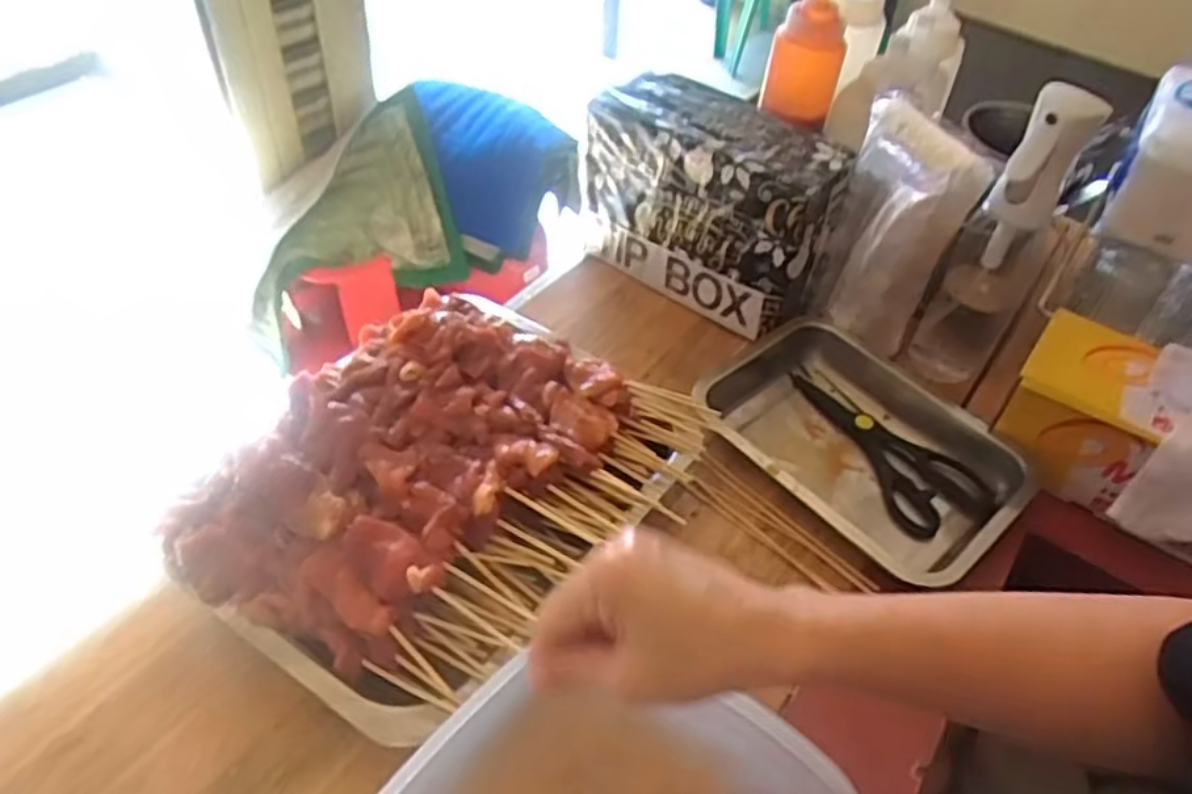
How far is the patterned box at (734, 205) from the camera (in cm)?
81.3
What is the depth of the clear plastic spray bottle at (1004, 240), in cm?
74.3
